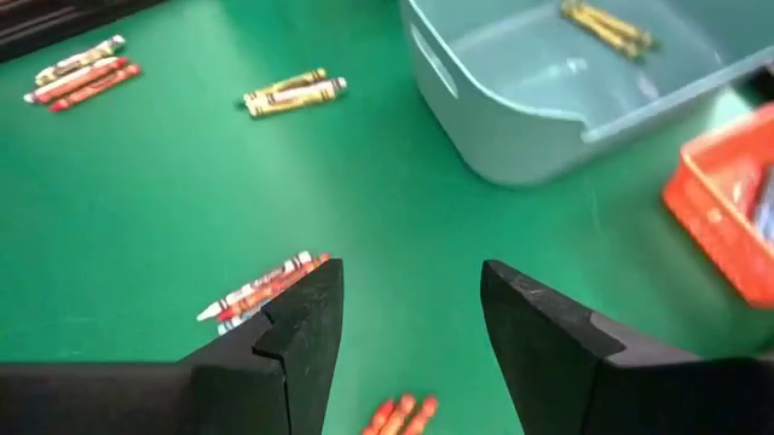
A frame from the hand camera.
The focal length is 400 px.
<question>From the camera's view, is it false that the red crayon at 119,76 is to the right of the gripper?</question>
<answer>Yes</answer>
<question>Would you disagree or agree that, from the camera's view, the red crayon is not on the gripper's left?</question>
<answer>Disagree</answer>
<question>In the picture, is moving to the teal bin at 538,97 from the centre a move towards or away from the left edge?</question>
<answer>Away from</answer>
